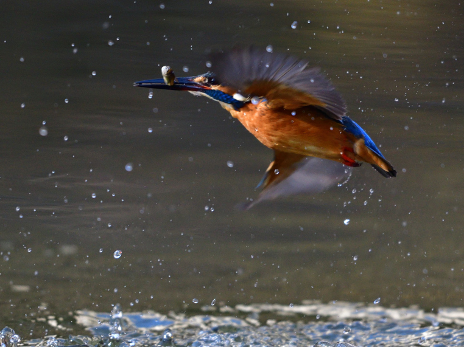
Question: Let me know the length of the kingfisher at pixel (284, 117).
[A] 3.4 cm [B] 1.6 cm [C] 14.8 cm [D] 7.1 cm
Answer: [C]

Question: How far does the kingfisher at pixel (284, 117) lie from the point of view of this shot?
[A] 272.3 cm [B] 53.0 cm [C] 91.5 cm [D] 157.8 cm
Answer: [B]

